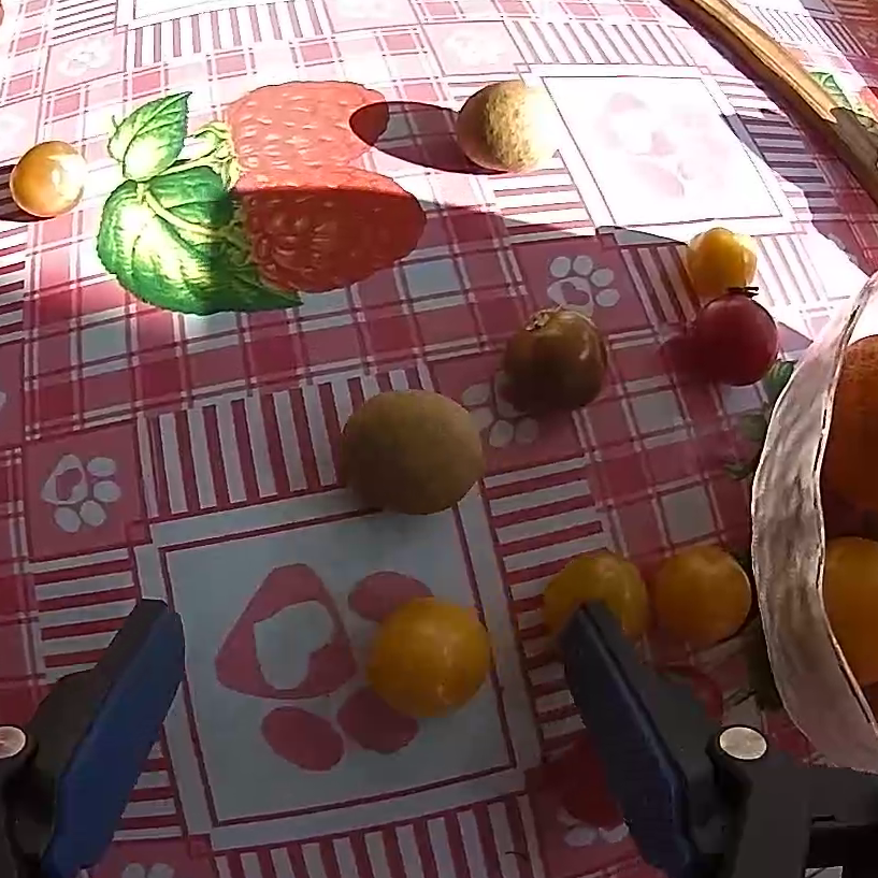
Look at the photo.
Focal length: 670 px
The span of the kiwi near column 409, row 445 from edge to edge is 2.9 centimeters.
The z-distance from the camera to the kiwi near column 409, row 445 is 12.8 centimeters.
